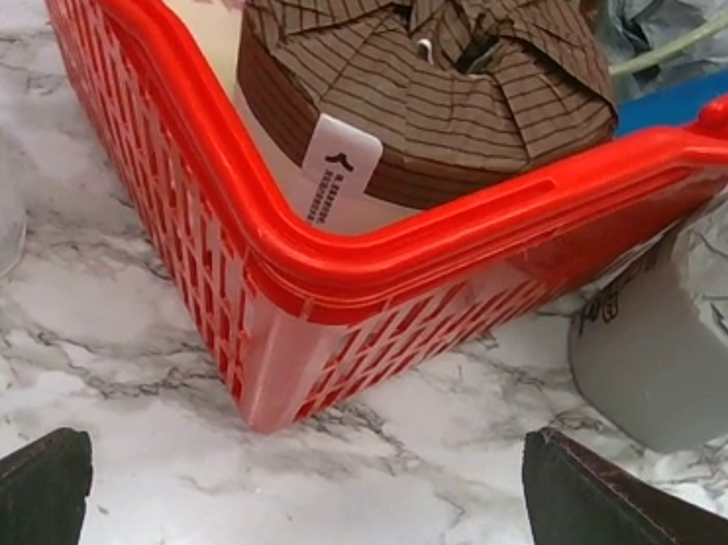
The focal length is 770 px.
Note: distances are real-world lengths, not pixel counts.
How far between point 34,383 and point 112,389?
0.04 m

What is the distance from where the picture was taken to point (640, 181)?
21.3 cm

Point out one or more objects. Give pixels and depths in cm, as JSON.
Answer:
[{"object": "red basket", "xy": [352, 271], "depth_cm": 17.2}]

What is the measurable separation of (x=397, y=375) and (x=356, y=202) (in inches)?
8.08

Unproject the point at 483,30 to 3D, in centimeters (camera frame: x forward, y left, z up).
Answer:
(24.9, -3.7, 7.5)

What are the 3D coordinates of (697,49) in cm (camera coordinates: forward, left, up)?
(38.2, -15.9, 10.5)

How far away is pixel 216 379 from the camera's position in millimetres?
404

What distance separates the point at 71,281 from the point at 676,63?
1.077ft

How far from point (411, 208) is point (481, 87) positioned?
4.1 centimetres

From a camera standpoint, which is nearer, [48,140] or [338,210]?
[338,210]

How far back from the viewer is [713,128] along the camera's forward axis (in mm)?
226

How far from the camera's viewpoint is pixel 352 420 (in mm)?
410

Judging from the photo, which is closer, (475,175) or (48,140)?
(475,175)

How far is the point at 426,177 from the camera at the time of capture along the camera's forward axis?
0.23 meters

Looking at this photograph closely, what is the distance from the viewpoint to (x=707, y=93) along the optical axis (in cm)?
31.4

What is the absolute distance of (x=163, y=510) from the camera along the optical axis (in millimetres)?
364

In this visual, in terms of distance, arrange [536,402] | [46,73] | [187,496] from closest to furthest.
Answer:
[187,496] < [536,402] < [46,73]

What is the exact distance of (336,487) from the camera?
15.34 inches
